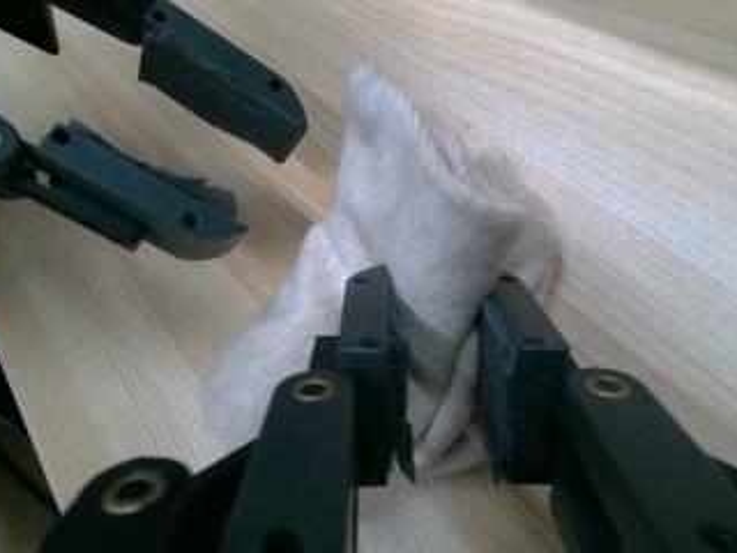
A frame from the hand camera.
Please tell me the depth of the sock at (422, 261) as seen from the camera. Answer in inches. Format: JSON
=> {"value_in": 3.3}
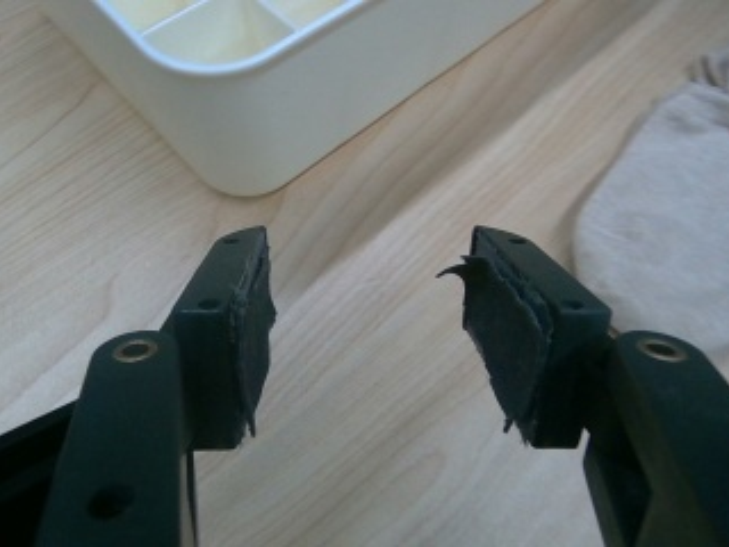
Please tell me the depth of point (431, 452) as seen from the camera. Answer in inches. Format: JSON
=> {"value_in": 6.8}
